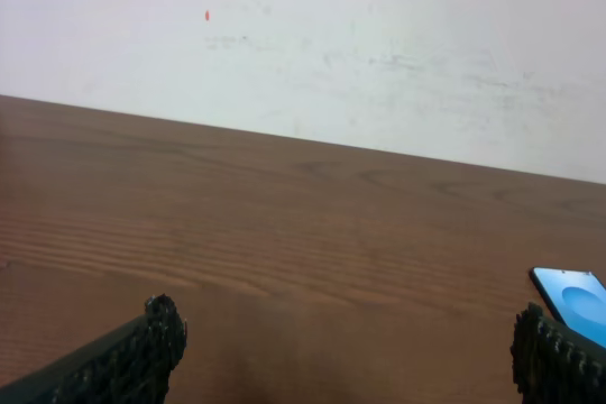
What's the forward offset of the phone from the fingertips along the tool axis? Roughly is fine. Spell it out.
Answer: twenty-one centimetres
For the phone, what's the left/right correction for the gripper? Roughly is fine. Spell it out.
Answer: right: twenty-three centimetres
